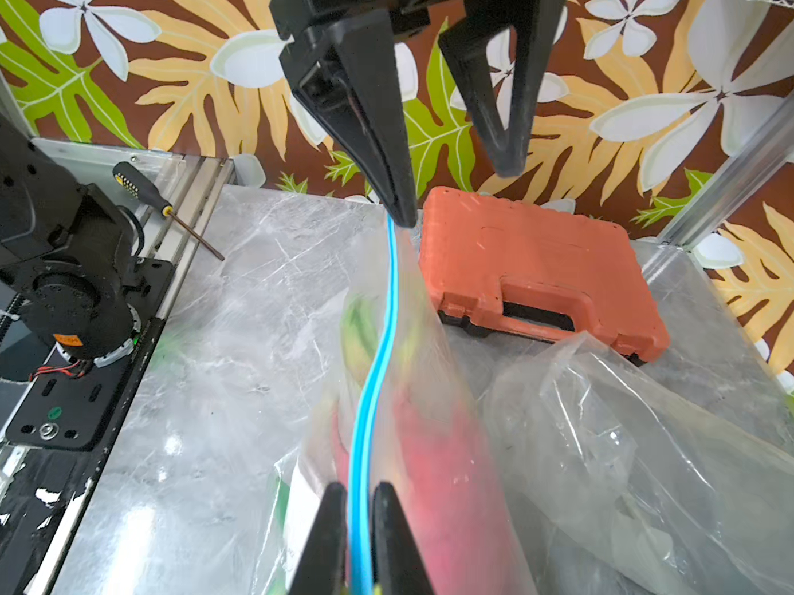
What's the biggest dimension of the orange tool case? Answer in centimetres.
26.6cm
